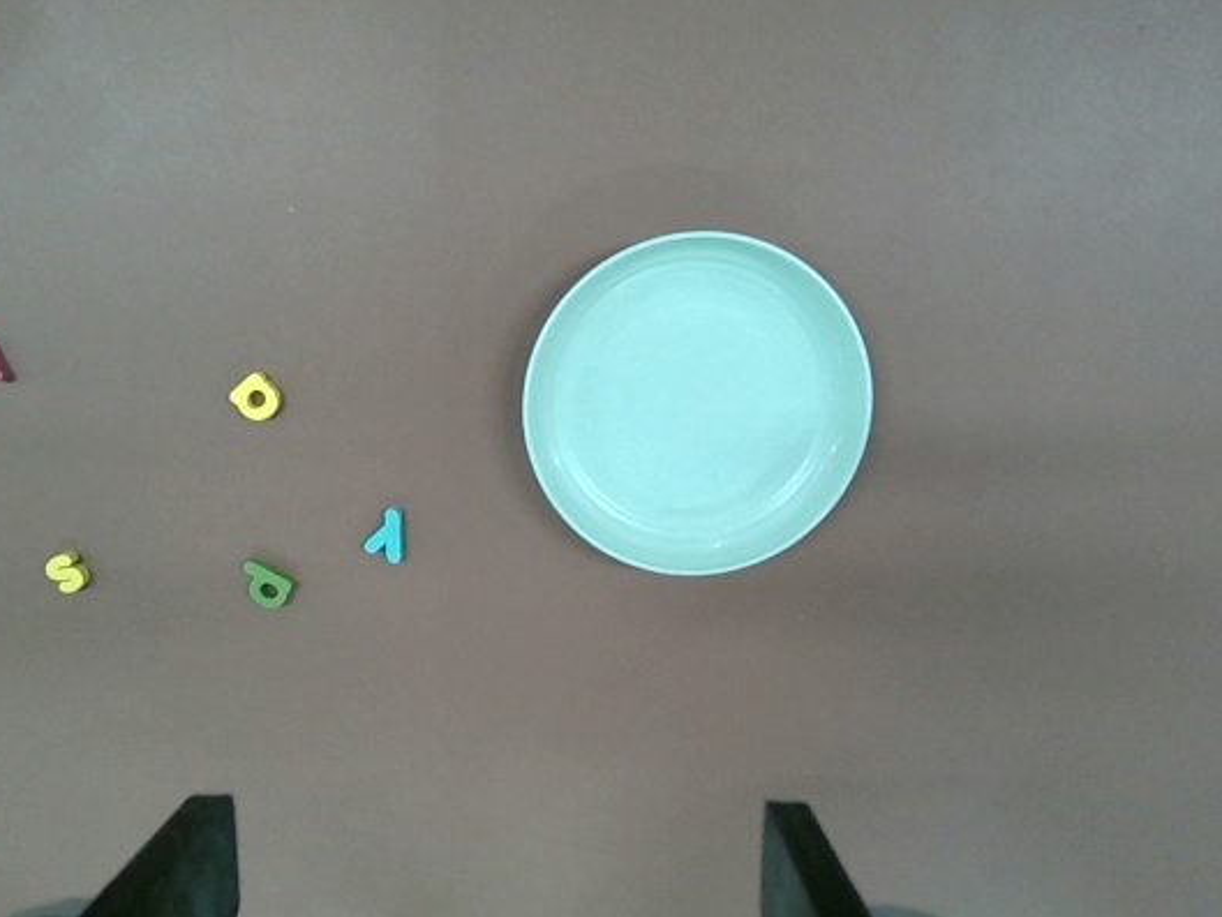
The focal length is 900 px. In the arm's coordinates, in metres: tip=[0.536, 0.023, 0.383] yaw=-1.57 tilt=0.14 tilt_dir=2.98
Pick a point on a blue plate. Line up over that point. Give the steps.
Blue plate: pixel (696, 400)
Spot straight below the gripper: (555, 436)
Error right in the image ≈ 0.084 m
Error up in the image ≈ 0.018 m
Image right, in the arm's axes = (cos(yaw), sin(yaw)) = (cos(-1.57), sin(-1.57)) = (0.001, -1.000)
Image up, in the arm's axes = (-sin(yaw), cos(yaw)) = (1.000, 0.001)
Move = error right × image right + error up × image up = 0.084 × (0.001, -1.000) + 0.018 × (1.000, 0.001) = (0.018, -0.084) m
New position = tip + move = (0.536, 0.023) + (0.018, -0.084) = (0.554, -0.061) m
Length of the move = √(0.018² + (-0.084)²) = 0.086 m
Lined up before the move (within 0.02 m)? 0.086 ≥ 0.02, so no
